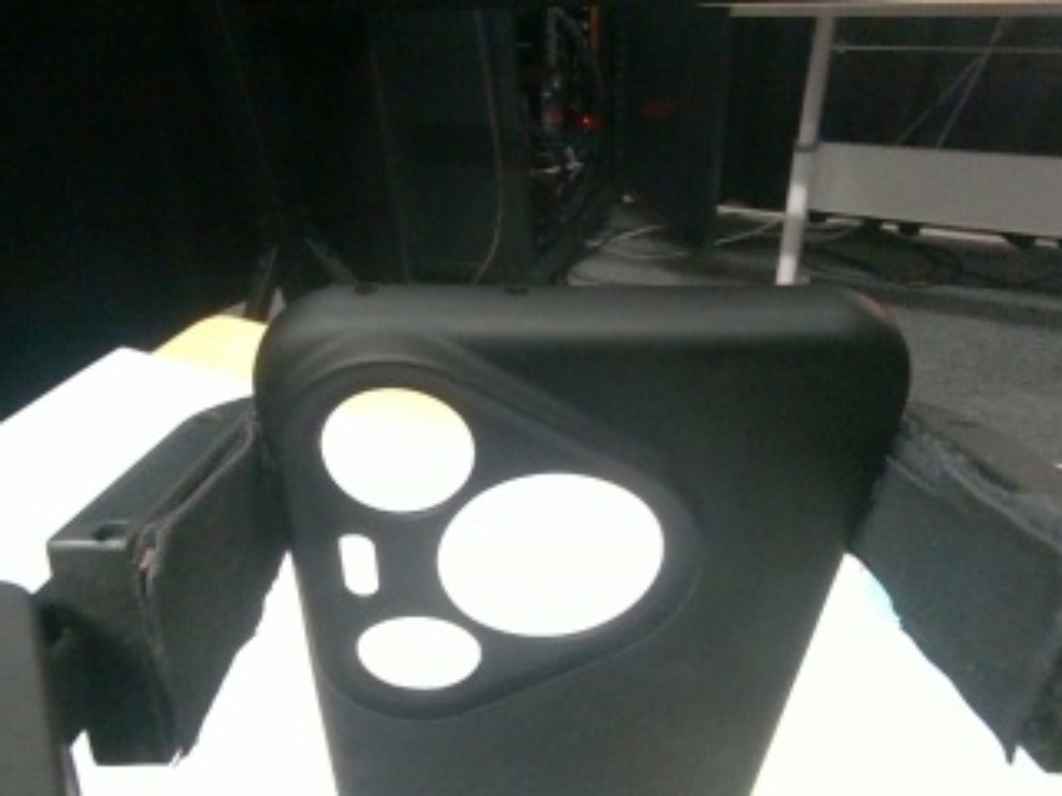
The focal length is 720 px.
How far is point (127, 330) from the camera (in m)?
1.364
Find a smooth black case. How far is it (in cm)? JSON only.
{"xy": [711, 396], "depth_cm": 8.0}
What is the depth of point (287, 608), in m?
0.378
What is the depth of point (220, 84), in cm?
139.4
